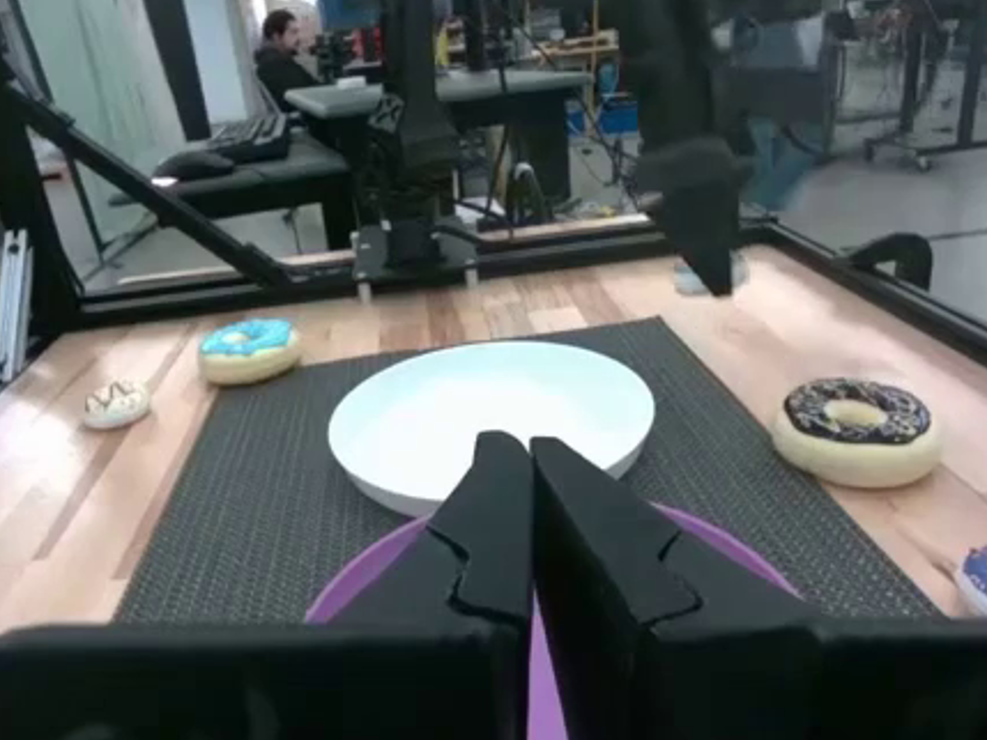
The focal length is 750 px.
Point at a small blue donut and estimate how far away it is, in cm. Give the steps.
Position in the image: (265, 332)
Endpoints: (208, 337), (291, 337)
Size in the image = 291 - 208 = 83 px
Physical size ≈ 6.8 cm
Distance from the camera = focal length × physical size / size in the image = 750 × 6.8 / 83 = 61.4 cm
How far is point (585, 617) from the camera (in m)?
0.075
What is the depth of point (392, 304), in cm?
72.2
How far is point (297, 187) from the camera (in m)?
1.117
